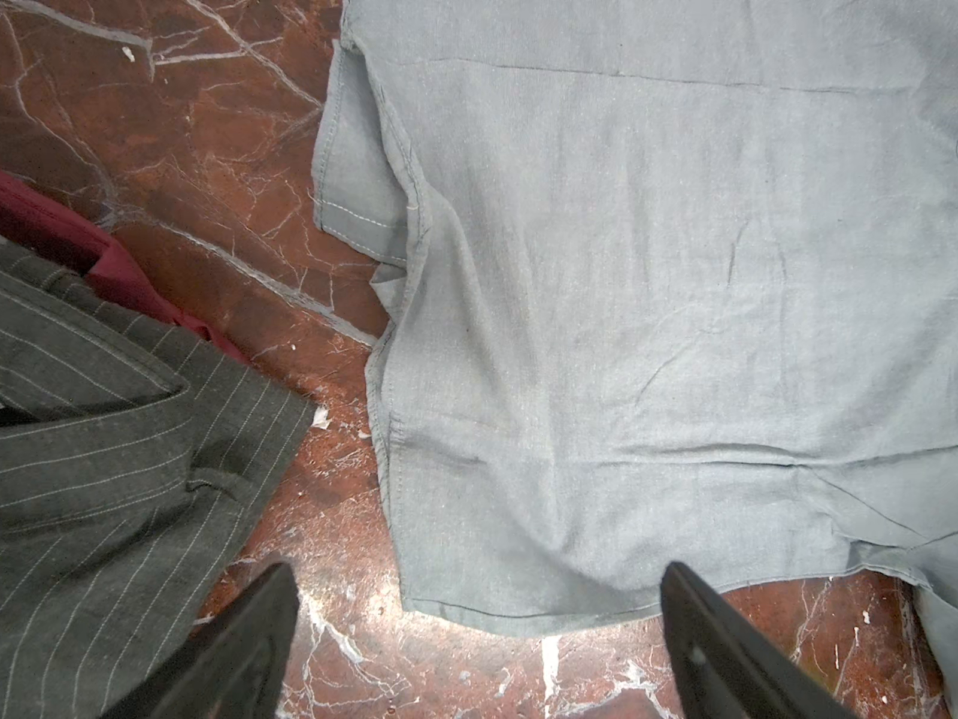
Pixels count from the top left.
1. In this image, is the pinstriped shirt located at (63, 498) less than 30 centimeters from the tips of the fingers?
Yes.
2. Tell me which way, left or right, the TCP should go for the maroon cloth located at (0, 205).
left
3. Project the fingertip-to-maroon cloth located at (0, 205) vector onto the approach axis: how long is it (centimetres)? Number only.
12.8
4. Need the vertical delta between the gripper's pointing axis and the maroon cloth located at (0, 205) in gripper coordinates. [centimetres]
up by 6.5
